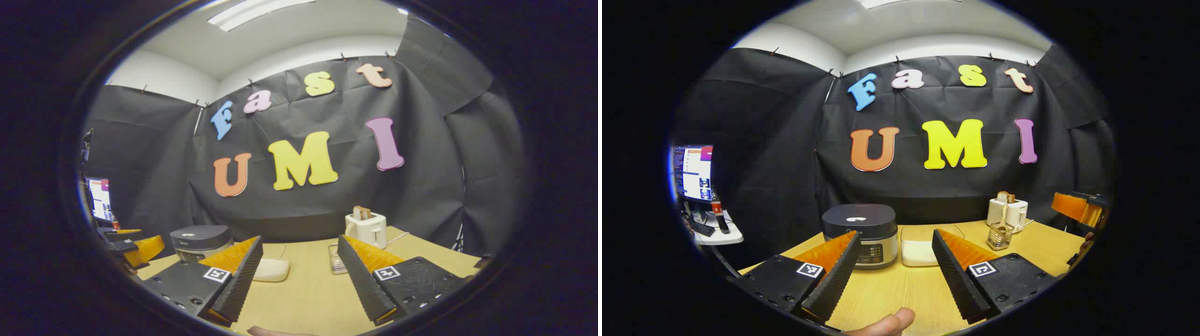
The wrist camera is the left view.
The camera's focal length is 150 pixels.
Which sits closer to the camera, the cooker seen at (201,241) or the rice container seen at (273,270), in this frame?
cooker

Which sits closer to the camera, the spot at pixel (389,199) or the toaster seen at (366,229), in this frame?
toaster seen at (366,229)

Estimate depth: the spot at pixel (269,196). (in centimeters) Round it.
86

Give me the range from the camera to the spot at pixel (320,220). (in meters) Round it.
0.77

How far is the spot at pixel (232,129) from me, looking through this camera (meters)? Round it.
1.04

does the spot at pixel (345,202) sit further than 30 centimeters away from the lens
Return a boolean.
true

